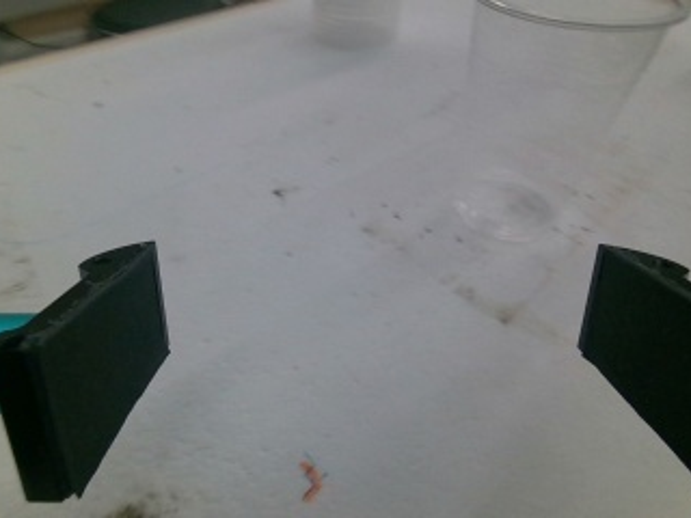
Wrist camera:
Question: How far back from the lens is the point at (83, 191) (cm)?
Answer: Along the camera's viewing axis, the point at (83, 191) is 22.7 cm out.

Question: Order the point at (5, 46) and the point at (350, 488) by distance to the camera: which is closest?
Answer: Comparing the point at (5, 46) and the point at (350, 488), the smaller distance from the camera belongs to the point at (350, 488).

Question: Out of the point at (631, 93) and the point at (130, 391), which one is the farther away?
Answer: Of the two, the point at (631, 93) and the point at (130, 391), the farther is the point at (631, 93).

Question: Does the point at (372, 411) sit beyond the 30 cm mark from the camera? Write 1 for yes and 0 for no.
Answer: 0

Question: Work out how far the point at (130, 391) is from the point at (350, 488). Use cm.
Answer: The point at (350, 488) lies at a distance from the point at (130, 391) of about 7.6 cm.

Question: What's the depth to the point at (63, 342) (cm)?
Answer: Relative to the camera, the point at (63, 342) sits at a depth of 6.3 cm.

